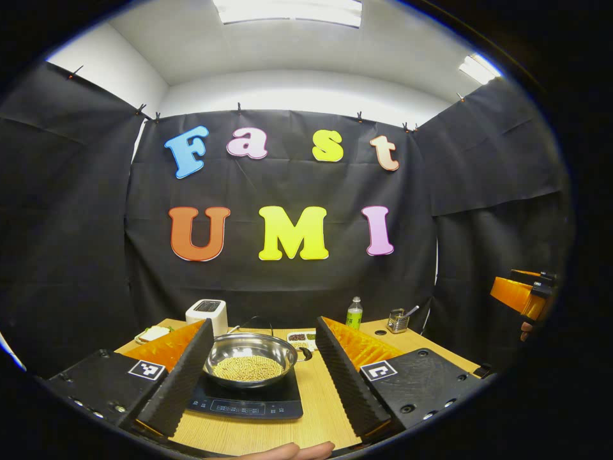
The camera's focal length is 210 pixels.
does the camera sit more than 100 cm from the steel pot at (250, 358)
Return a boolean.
False

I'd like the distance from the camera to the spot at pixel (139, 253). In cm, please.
About 77.7 cm

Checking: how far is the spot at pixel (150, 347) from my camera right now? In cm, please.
About 7.1 cm

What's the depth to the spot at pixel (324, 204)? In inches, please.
About 40.4 in

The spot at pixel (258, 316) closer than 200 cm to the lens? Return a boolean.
True

